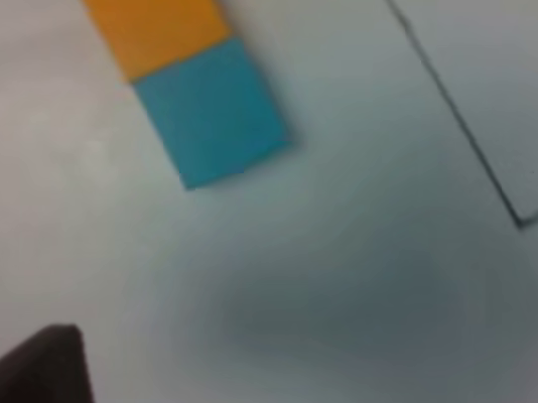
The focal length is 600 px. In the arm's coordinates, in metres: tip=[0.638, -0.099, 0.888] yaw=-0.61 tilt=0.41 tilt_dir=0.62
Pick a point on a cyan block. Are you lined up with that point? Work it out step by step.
Cyan block: at (209, 103)
Spot straight below the gripper: (277, 274)
Gap right in the image ≈ -0.024 m
Gap up in the image ≈ 0.062 m
Image right, in the arm's axes = (cos(yaw), sin(yaw)) = (cos(-0.61), sin(-0.61)) = (0.820, -0.573)
Image up, in the arm's axes = (-sin(yaw), cos(yaw)) = (0.573, 0.820)
Move = gap right * image right + gap up * image up = -0.024 * (0.820, -0.573) + 0.062 * (0.573, 0.820) = (0.016, 0.065) m
Goal = tip + move = (0.638, -0.099) + (0.016, 0.065) = (0.654, -0.034) m
Distance to move = sqrt(0.016^2 + 0.065^2) = 0.067 m
Lined up (within 0.02 m)? 0.067 >= 0.02, so no
